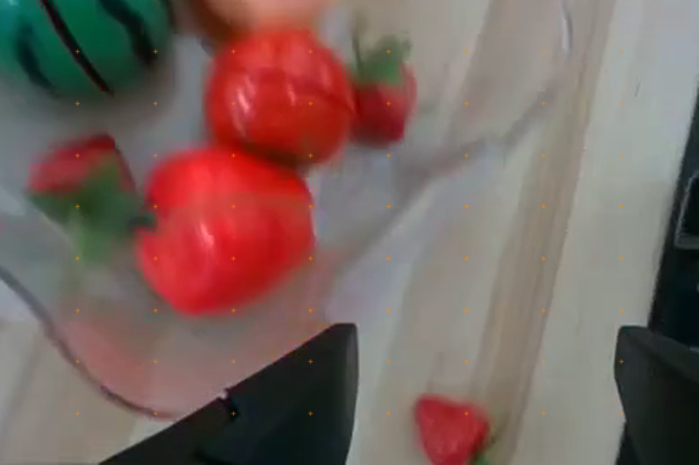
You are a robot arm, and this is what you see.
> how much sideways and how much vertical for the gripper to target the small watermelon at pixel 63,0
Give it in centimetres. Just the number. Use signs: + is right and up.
(-12.1, 6.7)
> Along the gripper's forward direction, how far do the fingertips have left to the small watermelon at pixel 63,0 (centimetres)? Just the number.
8.9
